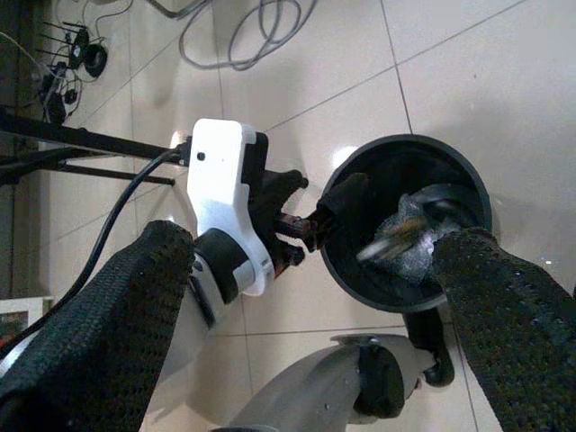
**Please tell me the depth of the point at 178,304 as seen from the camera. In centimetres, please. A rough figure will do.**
9 centimetres

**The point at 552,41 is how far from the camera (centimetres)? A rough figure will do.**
60 centimetres

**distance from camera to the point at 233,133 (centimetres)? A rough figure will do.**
21 centimetres

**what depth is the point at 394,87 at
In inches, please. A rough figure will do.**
30 inches

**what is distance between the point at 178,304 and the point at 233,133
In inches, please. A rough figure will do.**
6 inches

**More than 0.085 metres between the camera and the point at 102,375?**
nope

